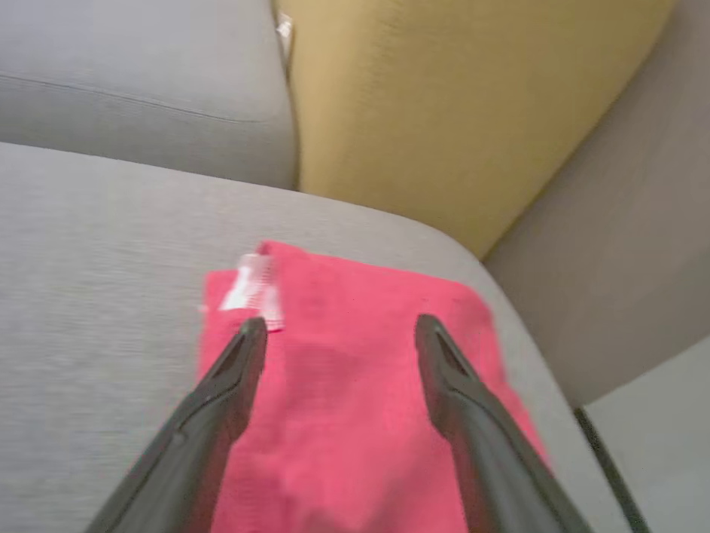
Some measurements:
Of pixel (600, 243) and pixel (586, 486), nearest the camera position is pixel (586, 486).
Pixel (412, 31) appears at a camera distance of 34.9 cm.
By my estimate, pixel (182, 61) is 47.2 cm from the camera.
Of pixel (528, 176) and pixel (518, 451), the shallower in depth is pixel (518, 451).
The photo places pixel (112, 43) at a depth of 42.6 cm.
